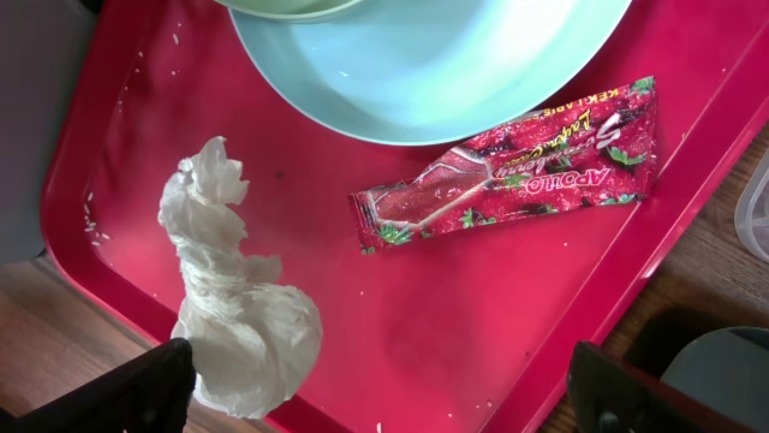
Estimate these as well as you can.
Does pointing the jaws straight at the light blue plate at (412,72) require an upward or a downward shift in the gripper camera image?

That's a move up.

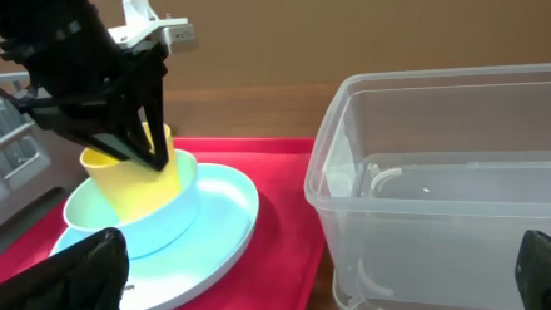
Does pointing the jaws straight at the red tray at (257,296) require an upward or a downward shift in the gripper camera image?

That's a move down.

